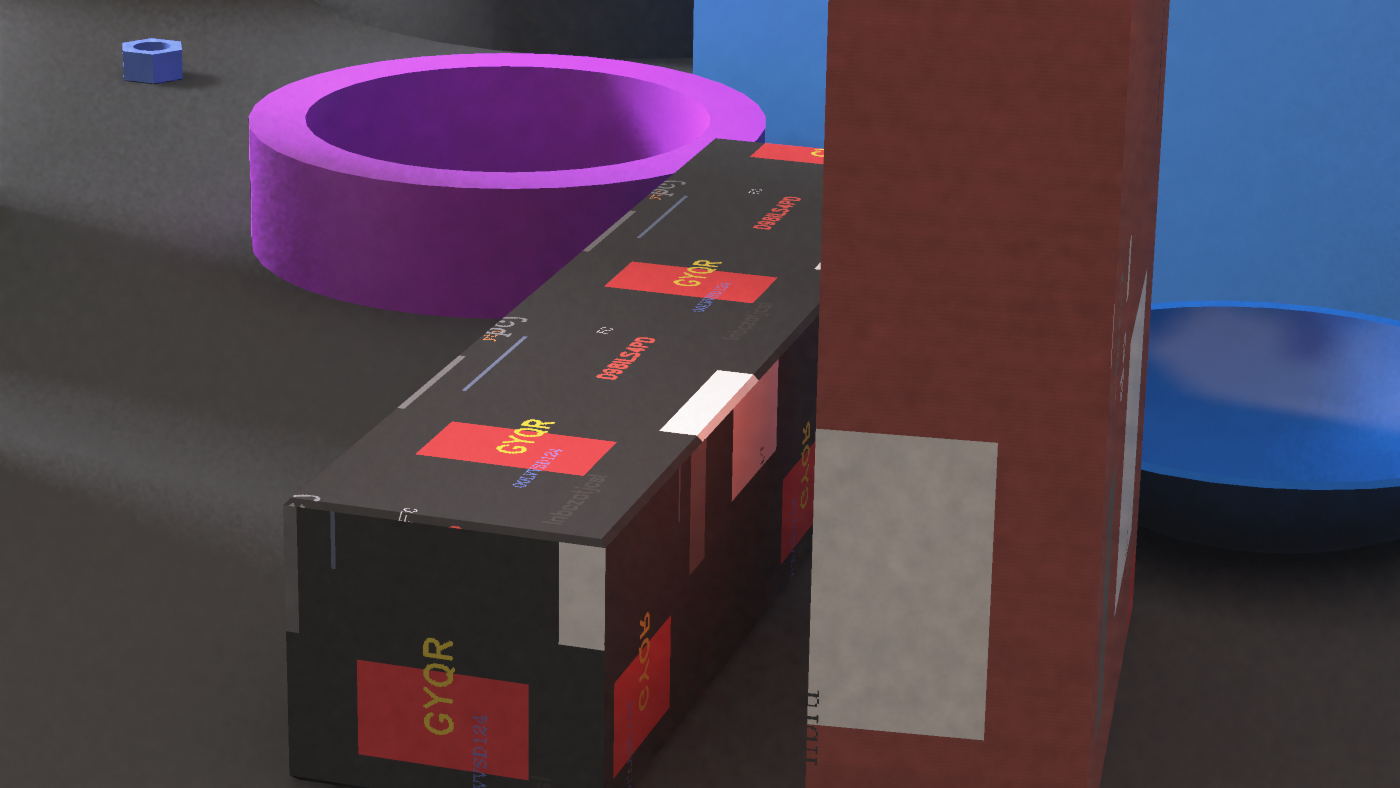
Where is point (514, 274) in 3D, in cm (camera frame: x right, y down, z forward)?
(-3.3, -2.1, 63.5)

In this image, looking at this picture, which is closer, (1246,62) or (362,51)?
(1246,62)

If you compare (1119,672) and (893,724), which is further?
(1119,672)

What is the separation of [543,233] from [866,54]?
0.234 m

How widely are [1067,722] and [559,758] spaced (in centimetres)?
6.5

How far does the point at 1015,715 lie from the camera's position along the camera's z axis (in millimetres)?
427

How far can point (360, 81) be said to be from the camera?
2.288 ft

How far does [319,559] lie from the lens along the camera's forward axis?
0.448 m

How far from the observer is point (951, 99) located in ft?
1.325

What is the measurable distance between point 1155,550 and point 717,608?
3.31 inches

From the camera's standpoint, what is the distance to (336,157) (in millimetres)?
646

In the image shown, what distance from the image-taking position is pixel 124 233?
68.2 cm

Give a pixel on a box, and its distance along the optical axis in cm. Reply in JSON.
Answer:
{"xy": [572, 504], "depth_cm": 44.6}

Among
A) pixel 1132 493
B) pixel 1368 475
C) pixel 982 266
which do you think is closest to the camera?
pixel 982 266

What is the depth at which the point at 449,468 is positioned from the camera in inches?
18.01

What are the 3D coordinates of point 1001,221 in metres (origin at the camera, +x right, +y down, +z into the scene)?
(0.034, -0.020, 0.408)

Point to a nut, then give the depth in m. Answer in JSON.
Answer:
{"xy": [152, 61], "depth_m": 0.785}

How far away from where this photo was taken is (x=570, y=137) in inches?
28.11
